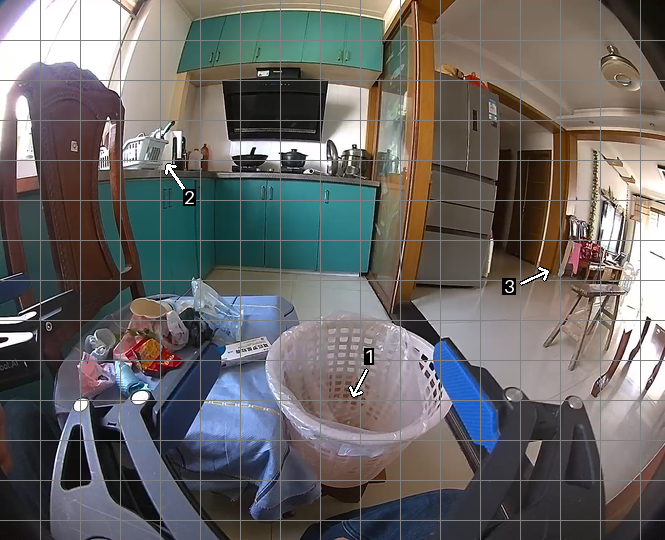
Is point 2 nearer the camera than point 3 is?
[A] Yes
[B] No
A
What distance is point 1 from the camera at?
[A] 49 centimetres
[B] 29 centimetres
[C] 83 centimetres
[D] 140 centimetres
A
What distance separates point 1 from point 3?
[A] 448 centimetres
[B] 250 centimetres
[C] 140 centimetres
A
